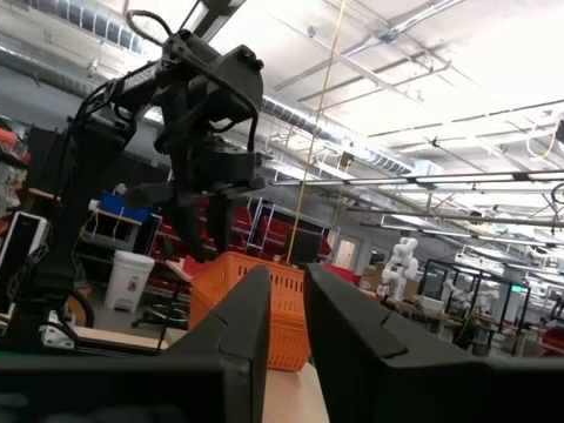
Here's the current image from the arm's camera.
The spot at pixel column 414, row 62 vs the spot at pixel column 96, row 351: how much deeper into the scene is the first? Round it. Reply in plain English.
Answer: 2.8 m more distance.
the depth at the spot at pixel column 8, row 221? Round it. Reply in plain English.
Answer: Roughly 2.4 m from the viewpoint.
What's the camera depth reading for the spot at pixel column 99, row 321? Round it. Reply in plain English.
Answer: About 3.0 m.
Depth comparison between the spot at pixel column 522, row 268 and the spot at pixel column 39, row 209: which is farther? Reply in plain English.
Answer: My answer is the spot at pixel column 522, row 268.
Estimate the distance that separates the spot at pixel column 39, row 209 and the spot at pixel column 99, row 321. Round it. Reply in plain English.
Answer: Around 1.2 m.
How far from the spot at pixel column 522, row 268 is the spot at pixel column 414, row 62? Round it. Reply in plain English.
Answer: 3.6 m or so.
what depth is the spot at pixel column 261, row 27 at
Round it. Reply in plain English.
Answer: That's 3.3 m.
